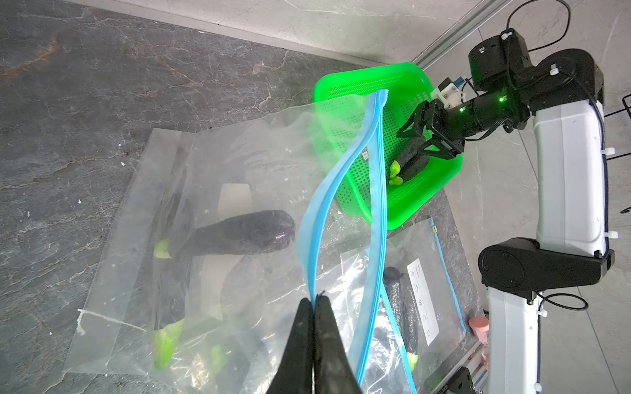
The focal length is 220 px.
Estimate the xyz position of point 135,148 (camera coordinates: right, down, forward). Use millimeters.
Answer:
(-237, -49, 292)

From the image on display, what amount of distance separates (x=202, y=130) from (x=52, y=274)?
0.225m

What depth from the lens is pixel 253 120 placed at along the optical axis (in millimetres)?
386

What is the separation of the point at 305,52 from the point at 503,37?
14.03 inches

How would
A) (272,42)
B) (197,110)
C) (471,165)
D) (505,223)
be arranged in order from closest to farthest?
(197,110) < (272,42) < (505,223) < (471,165)

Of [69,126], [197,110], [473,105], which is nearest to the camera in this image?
[69,126]

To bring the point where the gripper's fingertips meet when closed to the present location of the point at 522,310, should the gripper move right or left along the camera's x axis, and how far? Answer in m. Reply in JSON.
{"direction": "right", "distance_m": 0.296}

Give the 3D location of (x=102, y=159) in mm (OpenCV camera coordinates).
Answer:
(-263, -34, 273)

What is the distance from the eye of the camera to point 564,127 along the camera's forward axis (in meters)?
0.264

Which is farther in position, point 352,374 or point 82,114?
point 82,114

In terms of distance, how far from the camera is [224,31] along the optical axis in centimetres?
40.2

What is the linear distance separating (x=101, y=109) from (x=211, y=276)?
0.811 ft

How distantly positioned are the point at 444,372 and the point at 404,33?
2.461ft

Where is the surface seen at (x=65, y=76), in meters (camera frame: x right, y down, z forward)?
(-0.311, -0.131, 0.274)

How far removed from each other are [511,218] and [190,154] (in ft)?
2.482

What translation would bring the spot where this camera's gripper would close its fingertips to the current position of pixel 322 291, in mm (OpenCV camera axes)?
(13, 110, 271)

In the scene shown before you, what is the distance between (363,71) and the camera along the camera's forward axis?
42.1 cm

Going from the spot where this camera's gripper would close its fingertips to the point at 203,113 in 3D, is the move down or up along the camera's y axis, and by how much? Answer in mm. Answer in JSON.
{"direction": "up", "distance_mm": 161}

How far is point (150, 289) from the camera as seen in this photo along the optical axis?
0.265 meters

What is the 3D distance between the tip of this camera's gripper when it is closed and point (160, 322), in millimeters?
268

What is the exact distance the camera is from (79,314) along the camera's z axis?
233 mm

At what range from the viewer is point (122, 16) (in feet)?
1.061

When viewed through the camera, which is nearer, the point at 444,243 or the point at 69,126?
the point at 69,126

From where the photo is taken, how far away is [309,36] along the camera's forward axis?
1.625 ft

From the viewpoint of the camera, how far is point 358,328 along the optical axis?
119mm

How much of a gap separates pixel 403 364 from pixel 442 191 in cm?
43.6

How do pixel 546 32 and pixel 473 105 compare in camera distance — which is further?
pixel 546 32
